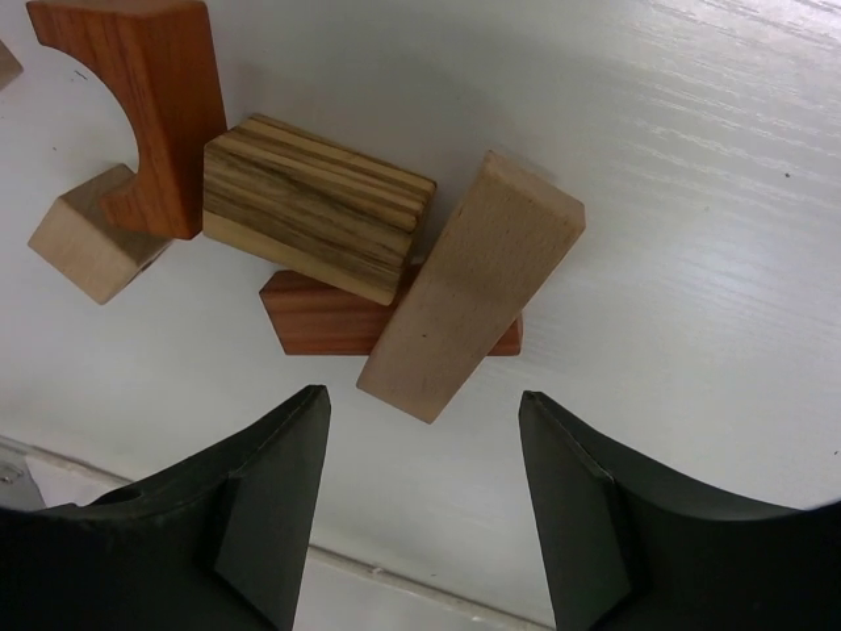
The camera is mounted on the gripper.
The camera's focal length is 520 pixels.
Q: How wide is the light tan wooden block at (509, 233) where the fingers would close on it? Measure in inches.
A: about 1.1 in
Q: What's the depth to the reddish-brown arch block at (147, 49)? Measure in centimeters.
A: about 12.3 cm
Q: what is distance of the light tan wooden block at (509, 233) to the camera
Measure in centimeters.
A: about 13.0 cm
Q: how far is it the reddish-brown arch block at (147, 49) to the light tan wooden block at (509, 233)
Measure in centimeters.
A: about 9.8 cm
